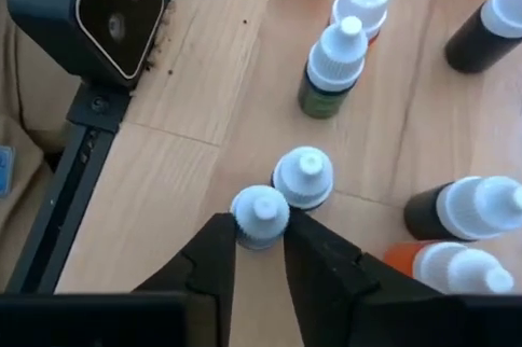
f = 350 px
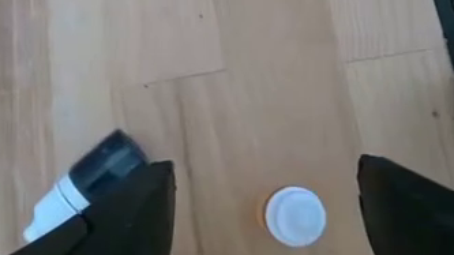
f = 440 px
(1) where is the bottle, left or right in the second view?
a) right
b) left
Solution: b)
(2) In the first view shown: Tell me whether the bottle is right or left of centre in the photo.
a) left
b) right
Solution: b)
